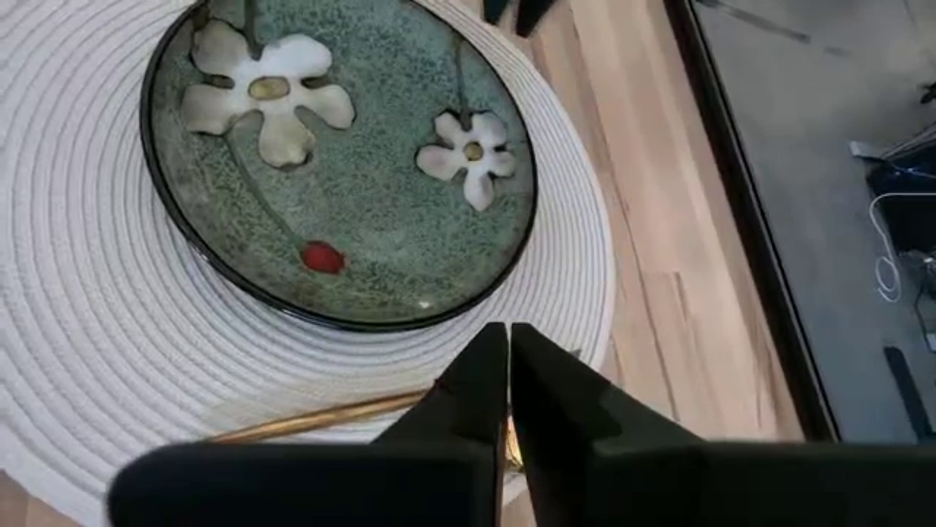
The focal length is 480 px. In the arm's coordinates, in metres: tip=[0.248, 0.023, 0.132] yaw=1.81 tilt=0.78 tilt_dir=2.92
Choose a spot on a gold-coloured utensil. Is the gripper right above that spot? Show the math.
Gold-coloured utensil: pixel (316, 422)
Spot straight below the gripper: (366, 390)
Offset right in the image ≈ -0.023 m
Offset up in the image ≈ -0.016 m
Image right, in the arm's axes = (cos(yaw), sin(yaw)) = (cos(1.81), sin(1.81)) = (-0.237, 0.972)
Image up, in the arm's axes = (-sin(yaw), cos(yaw)) = (-0.972, -0.237)
Move = offset right × image right + offset up × image up = -0.023 × (-0.237, 0.972) + (-0.016) × (-0.972, -0.237) = (0.021, -0.019) m
New position = tip + move = (0.248, 0.023) + (0.021, -0.019) = (0.269, 0.004) m
Length of the move = √(0.021² + (-0.019)²) = 0.028 m
Lined up (within 0.02 m)? 0.028 ≥ 0.02, so no
